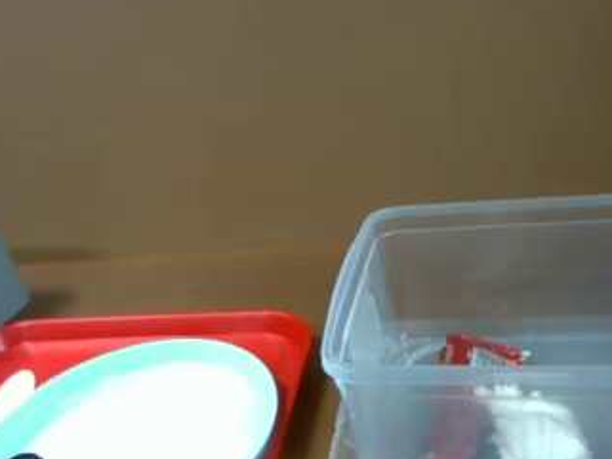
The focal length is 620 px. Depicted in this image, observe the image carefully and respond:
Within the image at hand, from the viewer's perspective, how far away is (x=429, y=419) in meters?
0.264

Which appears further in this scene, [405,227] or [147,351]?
[147,351]

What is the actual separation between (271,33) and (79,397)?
343 millimetres

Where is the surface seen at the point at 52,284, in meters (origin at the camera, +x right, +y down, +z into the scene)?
(-0.258, 0.057, 0.649)

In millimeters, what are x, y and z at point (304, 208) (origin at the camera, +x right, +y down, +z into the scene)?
(-1, -20, 627)

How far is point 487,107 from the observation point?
21.76 inches

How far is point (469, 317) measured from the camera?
424 millimetres

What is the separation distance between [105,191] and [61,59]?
0.439 ft

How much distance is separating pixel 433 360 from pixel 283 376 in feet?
0.342

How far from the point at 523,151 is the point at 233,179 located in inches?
11.07

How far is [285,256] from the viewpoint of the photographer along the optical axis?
0.619 metres

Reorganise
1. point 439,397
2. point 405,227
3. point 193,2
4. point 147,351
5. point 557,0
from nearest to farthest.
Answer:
point 439,397
point 405,227
point 147,351
point 557,0
point 193,2

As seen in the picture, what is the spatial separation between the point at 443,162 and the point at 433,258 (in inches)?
7.76

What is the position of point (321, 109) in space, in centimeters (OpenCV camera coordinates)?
(1.6, -11.1, 58.3)

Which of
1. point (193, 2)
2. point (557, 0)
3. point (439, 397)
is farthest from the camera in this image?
point (193, 2)

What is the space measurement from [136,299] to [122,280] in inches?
2.20

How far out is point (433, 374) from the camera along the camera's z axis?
25.3cm

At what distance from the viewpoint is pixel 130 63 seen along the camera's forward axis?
600mm

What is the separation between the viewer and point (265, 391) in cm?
38.8

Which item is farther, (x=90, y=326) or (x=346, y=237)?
(x=346, y=237)

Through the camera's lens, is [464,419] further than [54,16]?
No

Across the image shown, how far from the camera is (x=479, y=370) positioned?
0.245 m

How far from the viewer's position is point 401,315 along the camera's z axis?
430 millimetres
